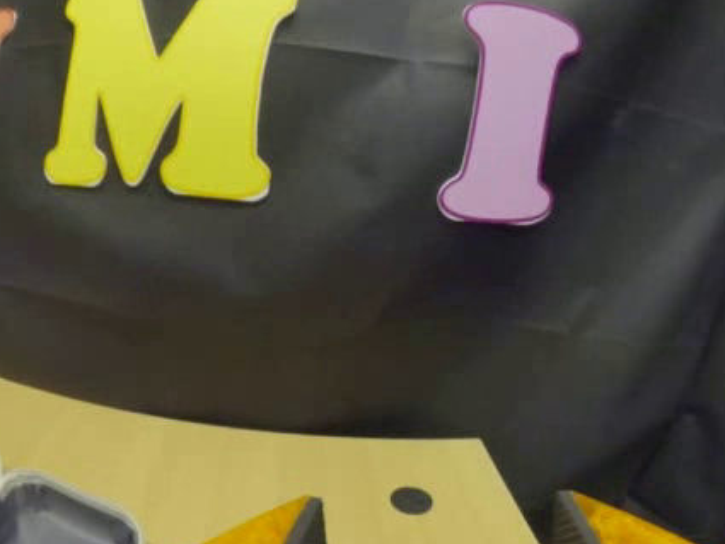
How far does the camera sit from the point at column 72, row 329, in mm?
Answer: About 711 millimetres
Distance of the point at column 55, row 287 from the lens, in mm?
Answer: About 693 millimetres
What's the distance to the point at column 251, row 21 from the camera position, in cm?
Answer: About 61.7 centimetres
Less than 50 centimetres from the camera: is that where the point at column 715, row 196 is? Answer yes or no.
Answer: No
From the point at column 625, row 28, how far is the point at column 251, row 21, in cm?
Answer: About 49.0 centimetres
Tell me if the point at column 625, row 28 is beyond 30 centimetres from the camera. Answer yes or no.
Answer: Yes
